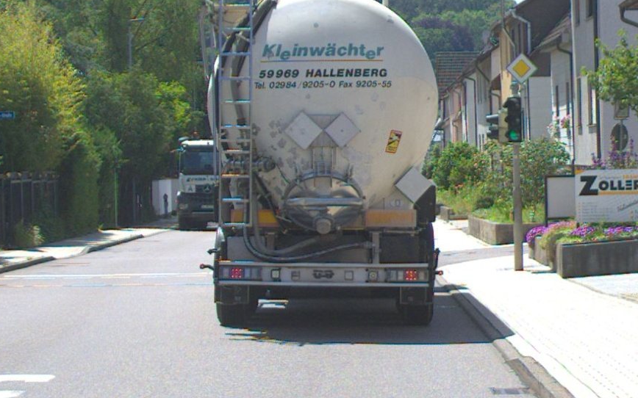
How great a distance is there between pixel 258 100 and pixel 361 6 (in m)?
1.54

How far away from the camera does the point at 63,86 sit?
233 feet

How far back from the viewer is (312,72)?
26.6 meters

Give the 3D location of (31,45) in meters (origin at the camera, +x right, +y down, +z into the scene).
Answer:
(-7.90, -4.20, 69.67)

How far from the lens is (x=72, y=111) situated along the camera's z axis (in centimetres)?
7185

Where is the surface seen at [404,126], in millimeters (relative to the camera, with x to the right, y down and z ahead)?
(910, -767, 26744)

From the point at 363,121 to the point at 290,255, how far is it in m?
1.64

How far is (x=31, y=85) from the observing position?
228 feet

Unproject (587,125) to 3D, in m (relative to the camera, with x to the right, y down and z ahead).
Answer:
(7.70, -2.08, 72.11)

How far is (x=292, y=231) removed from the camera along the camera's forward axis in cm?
2720

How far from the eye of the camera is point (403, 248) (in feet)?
88.7

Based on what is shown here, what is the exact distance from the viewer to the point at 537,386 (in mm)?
20617

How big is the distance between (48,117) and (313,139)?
43.4m

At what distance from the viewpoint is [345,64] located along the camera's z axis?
87.4 feet

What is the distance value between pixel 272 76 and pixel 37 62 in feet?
142

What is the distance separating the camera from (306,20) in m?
26.9
